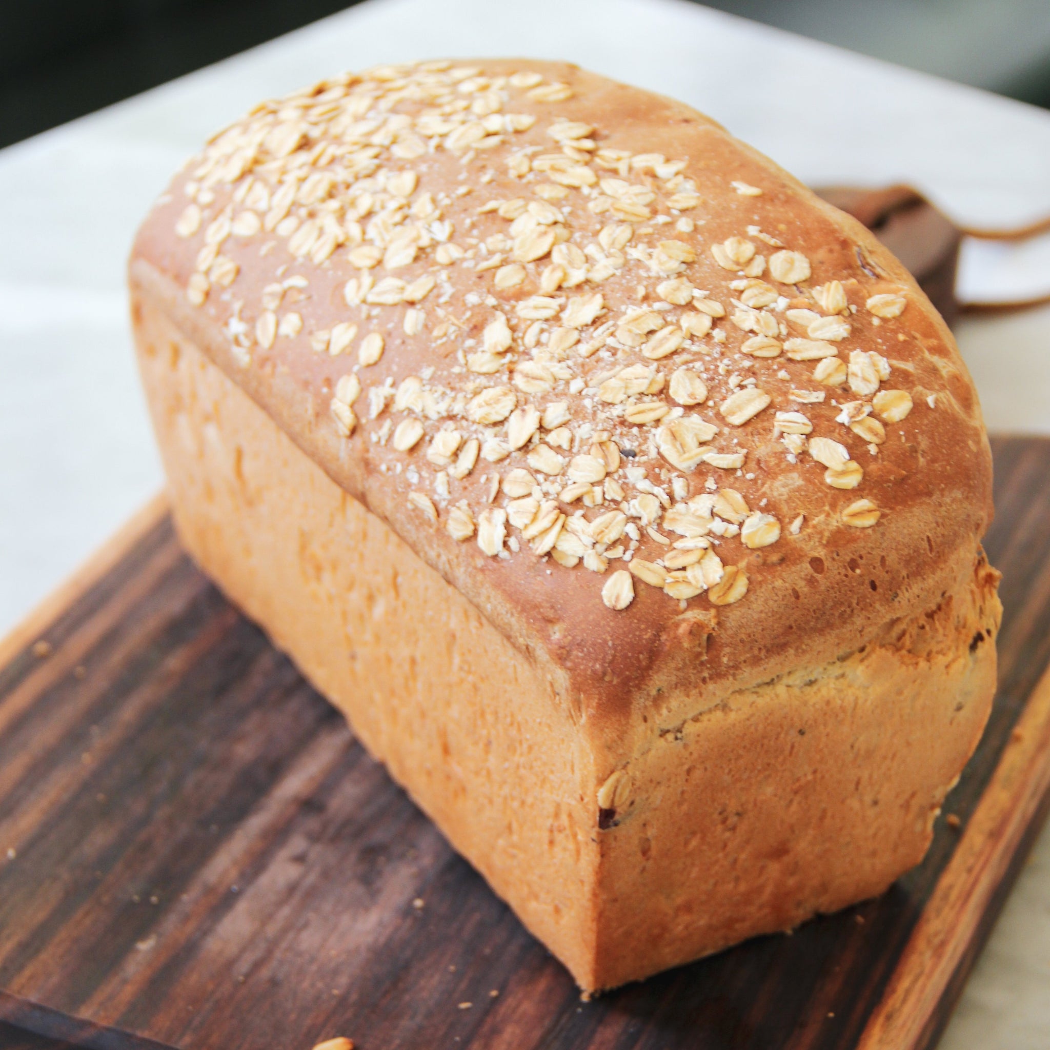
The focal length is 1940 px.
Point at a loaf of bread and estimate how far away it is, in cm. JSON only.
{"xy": [584, 488], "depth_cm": 39.1}
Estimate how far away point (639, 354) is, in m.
0.406
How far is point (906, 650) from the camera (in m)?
0.401
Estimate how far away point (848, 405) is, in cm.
39.5
